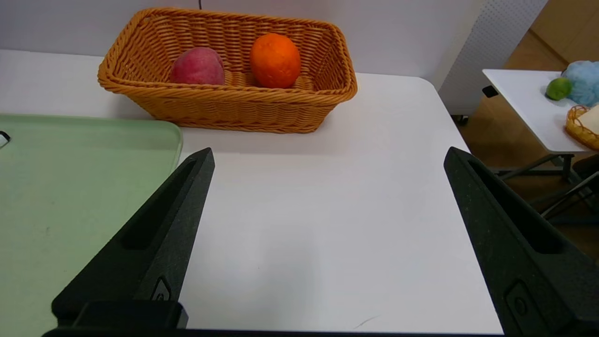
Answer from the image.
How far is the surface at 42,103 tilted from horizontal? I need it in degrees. 0 deg.
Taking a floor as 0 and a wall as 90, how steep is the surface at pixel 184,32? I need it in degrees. 80 deg.
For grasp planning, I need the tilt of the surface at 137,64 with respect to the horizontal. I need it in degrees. 73 deg.
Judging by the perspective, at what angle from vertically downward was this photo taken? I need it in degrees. 42 deg.
